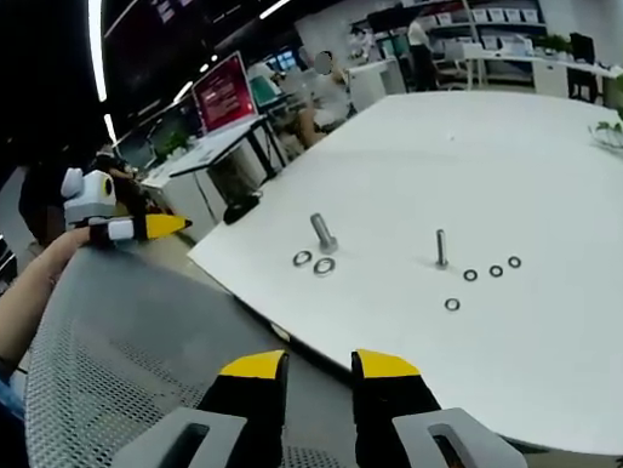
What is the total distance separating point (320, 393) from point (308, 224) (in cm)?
33.1

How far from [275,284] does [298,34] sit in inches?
221.93

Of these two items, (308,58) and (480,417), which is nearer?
(480,417)

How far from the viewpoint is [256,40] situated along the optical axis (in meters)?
3.888

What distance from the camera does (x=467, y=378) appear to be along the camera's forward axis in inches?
7.56

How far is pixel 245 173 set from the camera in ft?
7.846

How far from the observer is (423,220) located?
39.6cm

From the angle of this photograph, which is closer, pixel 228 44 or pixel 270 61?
pixel 228 44

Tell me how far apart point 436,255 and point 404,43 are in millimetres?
4952

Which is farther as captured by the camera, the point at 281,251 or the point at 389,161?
the point at 389,161

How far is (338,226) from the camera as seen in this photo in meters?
0.472

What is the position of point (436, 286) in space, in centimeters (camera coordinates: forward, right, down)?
(29.4, 16.0, 6.6)

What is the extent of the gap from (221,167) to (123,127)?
11.948 ft

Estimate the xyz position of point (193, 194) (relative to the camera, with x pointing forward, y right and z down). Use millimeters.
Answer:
(2280, -1143, -387)

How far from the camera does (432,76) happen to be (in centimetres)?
375.8

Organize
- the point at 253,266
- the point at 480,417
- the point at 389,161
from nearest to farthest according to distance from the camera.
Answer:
the point at 480,417 → the point at 253,266 → the point at 389,161

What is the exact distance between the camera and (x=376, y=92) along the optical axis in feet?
11.702

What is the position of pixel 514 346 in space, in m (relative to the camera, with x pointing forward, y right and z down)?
(0.189, 0.218, 0.118)

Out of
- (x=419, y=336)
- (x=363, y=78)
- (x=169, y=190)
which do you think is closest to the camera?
(x=419, y=336)

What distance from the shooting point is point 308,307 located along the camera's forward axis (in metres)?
0.351

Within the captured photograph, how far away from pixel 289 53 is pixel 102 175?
534.8cm

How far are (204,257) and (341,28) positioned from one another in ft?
17.213

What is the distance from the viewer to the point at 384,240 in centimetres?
39.5
